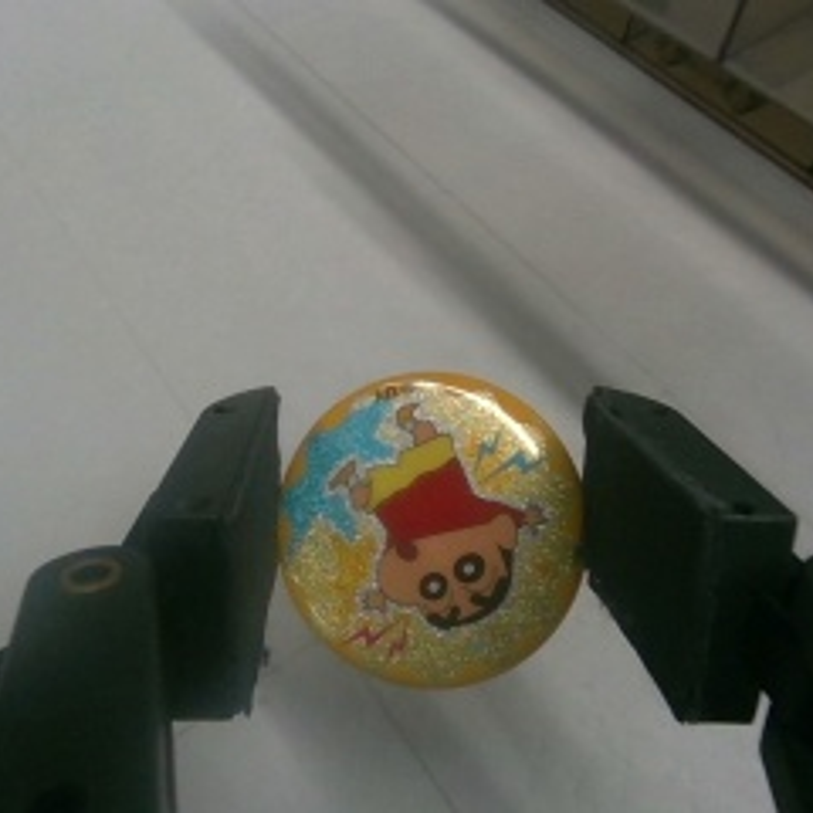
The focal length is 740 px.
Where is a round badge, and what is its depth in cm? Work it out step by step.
Position in the image: (431, 513)
Opposite edges: (430, 374), (430, 685)
Size in the image = 685 − 374 = 311 px
Real size ≈ 3.6 cm
Depth = focal length × real size ÷ size in the image = 740 × 3.6 ÷ 311 = 8.6 cm
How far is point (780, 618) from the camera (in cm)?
6.8
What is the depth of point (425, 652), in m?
0.084
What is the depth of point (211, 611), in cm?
7.2
